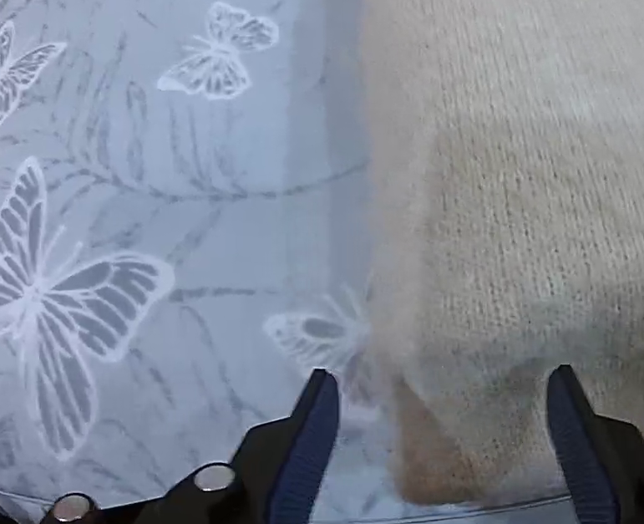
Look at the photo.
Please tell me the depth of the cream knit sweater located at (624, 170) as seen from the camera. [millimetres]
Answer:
121 millimetres
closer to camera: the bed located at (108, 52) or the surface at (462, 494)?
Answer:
the surface at (462, 494)
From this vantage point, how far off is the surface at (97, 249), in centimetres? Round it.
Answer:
25 centimetres
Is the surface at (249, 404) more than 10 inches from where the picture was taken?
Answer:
nope
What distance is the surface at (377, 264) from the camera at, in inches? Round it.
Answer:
6 inches
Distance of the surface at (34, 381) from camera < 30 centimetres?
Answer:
yep
